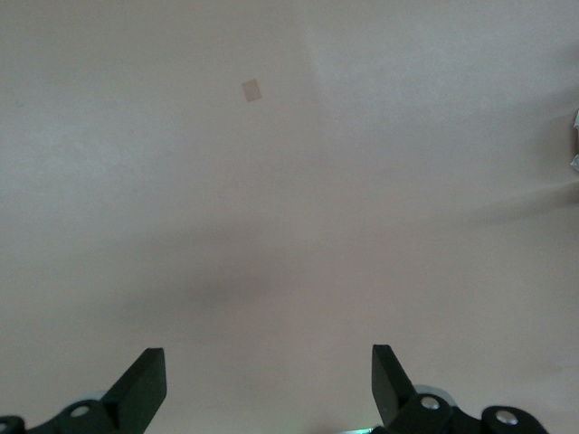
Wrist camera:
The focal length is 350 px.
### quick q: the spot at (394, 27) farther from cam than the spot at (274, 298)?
No.

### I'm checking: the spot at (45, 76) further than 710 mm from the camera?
No.

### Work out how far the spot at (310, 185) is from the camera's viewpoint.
557 mm.

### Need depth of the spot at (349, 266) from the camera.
584 mm.

